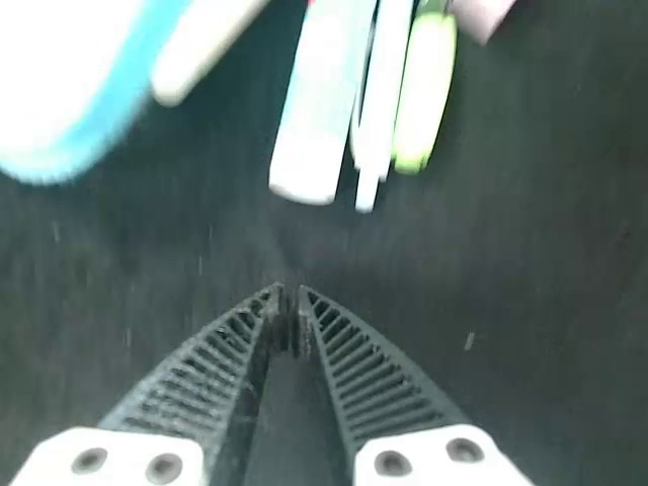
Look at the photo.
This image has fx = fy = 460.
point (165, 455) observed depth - 7.4cm
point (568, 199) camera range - 14.3cm
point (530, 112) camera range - 14.4cm
